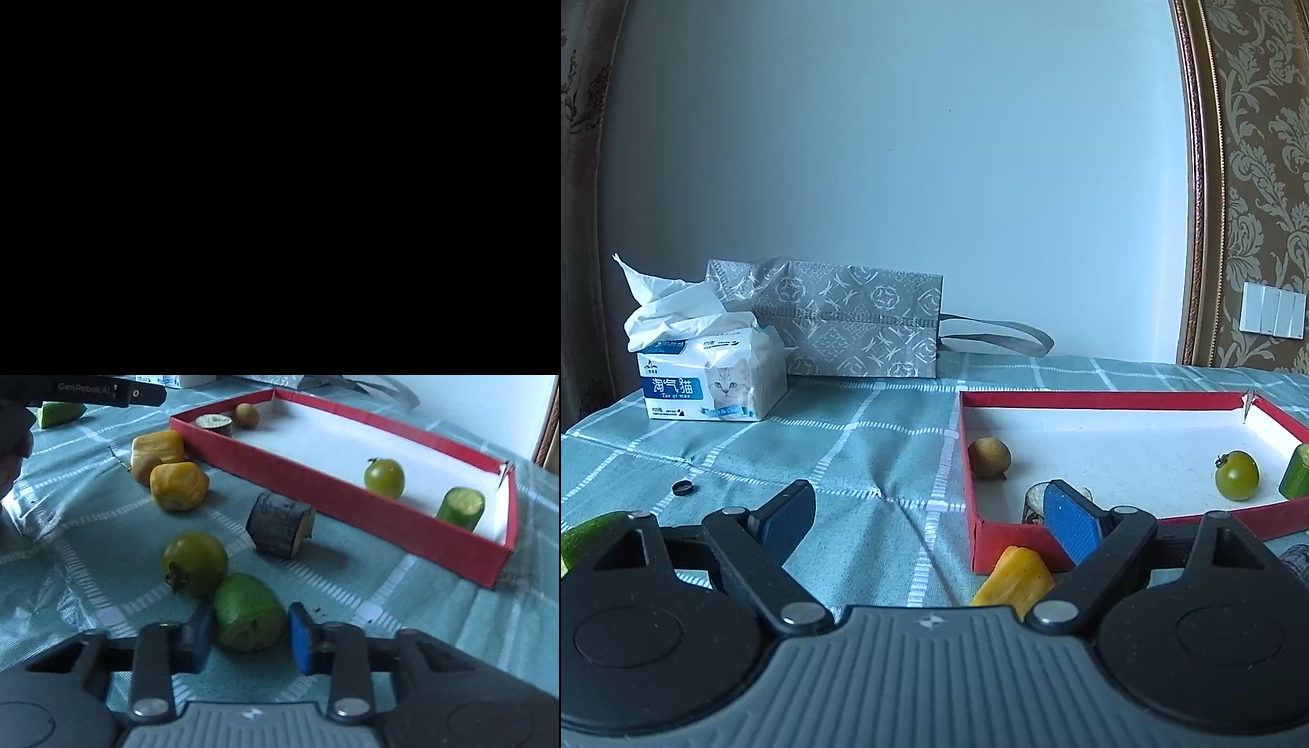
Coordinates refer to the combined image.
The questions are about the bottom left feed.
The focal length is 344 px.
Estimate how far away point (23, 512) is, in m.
0.234
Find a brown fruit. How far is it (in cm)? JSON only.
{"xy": [247, 416], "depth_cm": 37.3}
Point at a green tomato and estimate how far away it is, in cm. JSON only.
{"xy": [384, 477], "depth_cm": 26.0}
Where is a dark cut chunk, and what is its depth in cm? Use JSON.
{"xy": [281, 525], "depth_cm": 19.6}
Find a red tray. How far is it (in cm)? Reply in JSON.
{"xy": [355, 494], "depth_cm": 22.4}
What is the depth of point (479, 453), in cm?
31.0
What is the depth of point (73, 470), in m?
0.296
